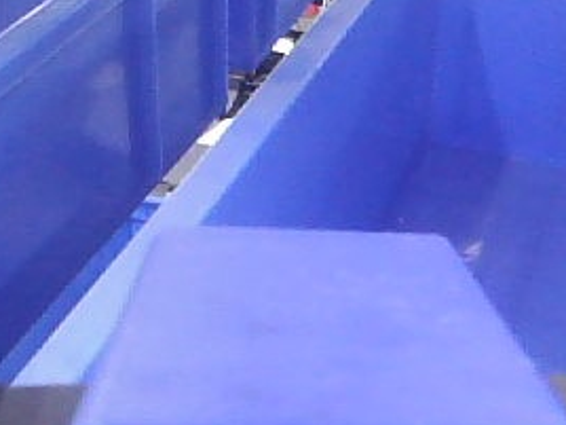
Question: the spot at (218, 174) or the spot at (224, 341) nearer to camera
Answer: I'd say the spot at (224, 341).

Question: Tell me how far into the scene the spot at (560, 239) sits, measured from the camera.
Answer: It's roughly 616 mm from the lens.

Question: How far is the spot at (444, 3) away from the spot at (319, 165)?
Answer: Close to 217 mm.

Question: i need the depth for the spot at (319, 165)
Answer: Roughly 471 mm from the viewpoint.

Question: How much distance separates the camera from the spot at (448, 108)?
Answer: Depth: 680 mm.

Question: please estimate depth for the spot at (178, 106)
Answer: 637 mm, roughly.

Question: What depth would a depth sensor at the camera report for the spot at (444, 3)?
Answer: It's 640 mm away.

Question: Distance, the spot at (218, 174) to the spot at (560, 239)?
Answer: The distance is about 303 mm.

